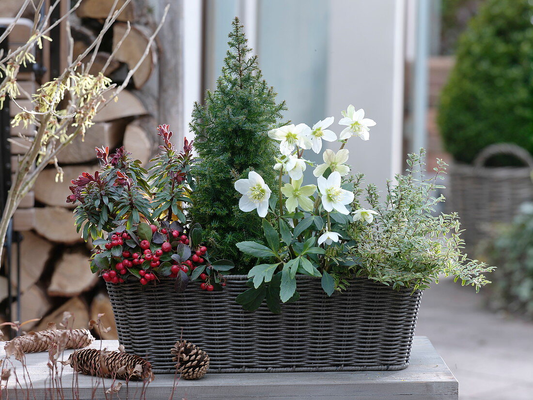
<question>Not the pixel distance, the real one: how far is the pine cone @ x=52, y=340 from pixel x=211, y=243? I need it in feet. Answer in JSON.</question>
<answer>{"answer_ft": 1.2}</answer>
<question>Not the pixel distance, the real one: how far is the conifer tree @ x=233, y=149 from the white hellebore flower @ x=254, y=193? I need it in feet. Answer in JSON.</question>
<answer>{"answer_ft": 0.4}</answer>
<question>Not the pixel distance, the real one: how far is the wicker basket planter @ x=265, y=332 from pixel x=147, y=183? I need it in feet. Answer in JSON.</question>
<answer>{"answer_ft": 1.2}</answer>
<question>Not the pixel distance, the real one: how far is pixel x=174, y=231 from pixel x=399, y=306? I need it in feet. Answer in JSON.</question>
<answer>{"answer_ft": 1.4}</answer>
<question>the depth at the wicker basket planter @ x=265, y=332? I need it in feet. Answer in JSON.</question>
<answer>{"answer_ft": 5.0}</answer>
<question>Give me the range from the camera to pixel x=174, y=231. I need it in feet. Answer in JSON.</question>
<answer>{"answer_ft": 5.0}</answer>
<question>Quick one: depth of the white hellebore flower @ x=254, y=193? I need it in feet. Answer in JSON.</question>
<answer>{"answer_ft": 4.8}</answer>
